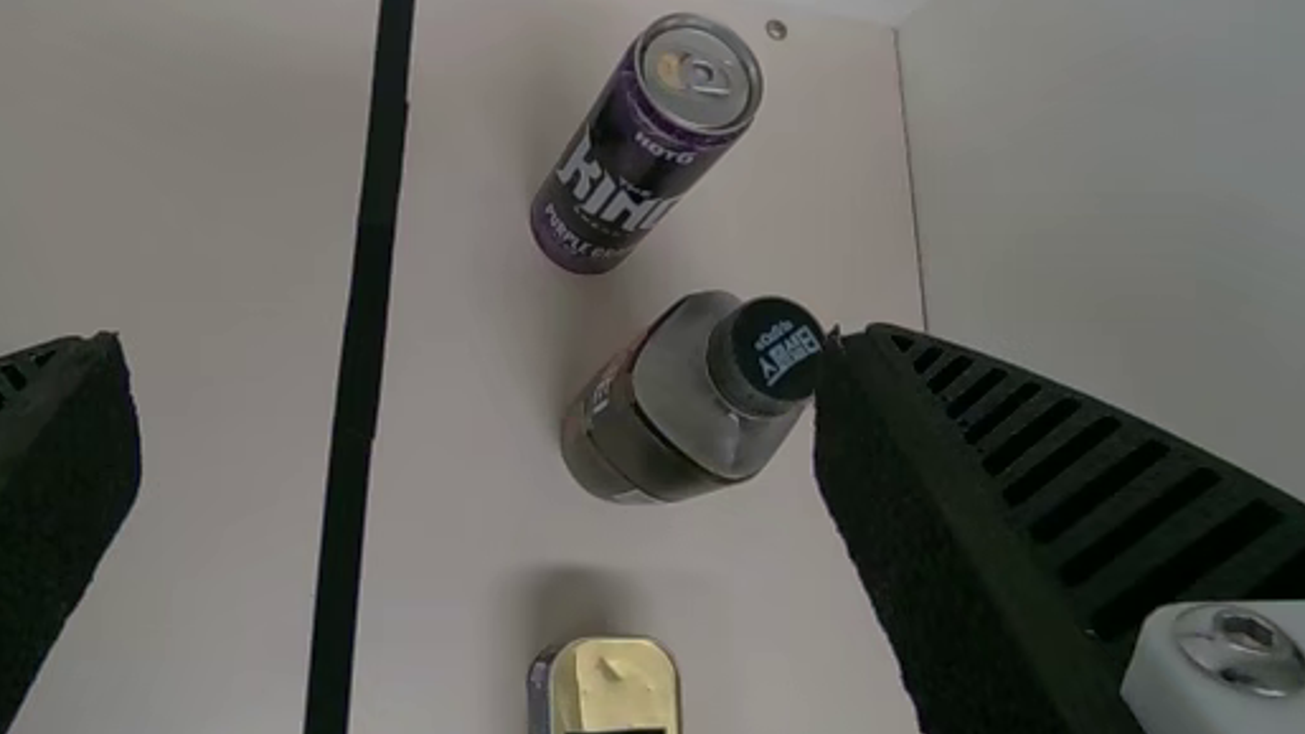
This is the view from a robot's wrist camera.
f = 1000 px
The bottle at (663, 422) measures 66 mm across.
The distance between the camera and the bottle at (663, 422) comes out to 373 mm.
